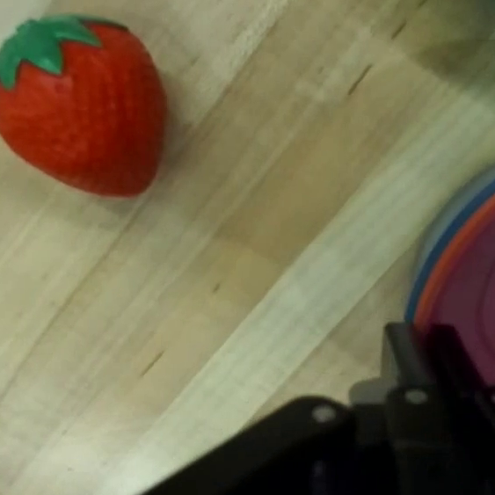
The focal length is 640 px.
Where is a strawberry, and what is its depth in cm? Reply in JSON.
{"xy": [76, 89], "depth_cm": 15.8}
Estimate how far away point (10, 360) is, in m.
0.23
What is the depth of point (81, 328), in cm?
22.6
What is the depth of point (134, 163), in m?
0.18
